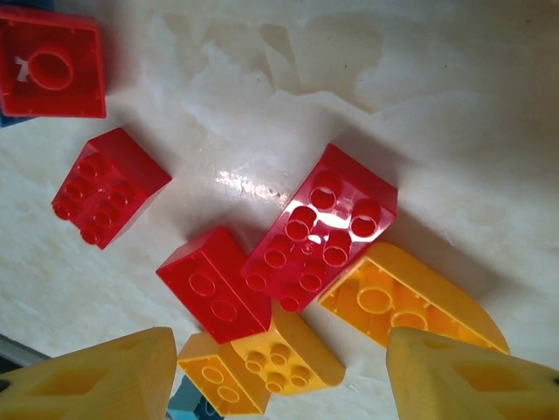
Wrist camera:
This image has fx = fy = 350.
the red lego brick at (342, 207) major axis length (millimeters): 62
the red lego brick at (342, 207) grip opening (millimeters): 30
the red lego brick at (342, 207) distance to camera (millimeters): 115
